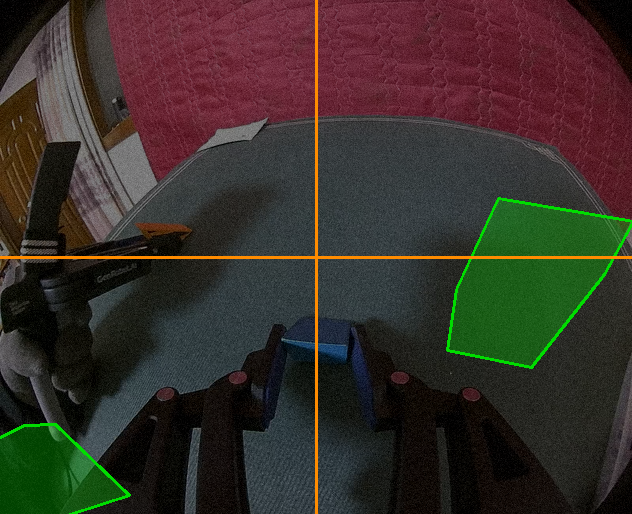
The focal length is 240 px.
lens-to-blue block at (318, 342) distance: 101 mm
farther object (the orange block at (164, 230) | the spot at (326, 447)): the orange block at (164, 230)
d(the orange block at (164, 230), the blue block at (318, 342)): 189 mm
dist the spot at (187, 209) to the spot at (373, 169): 227 mm
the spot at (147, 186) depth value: 1372 mm
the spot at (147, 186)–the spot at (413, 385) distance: 1913 mm
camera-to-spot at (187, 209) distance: 266 mm
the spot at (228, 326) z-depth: 146 mm
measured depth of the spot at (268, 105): 460 mm
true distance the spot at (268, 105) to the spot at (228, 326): 519 mm
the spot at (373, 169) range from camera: 247 mm
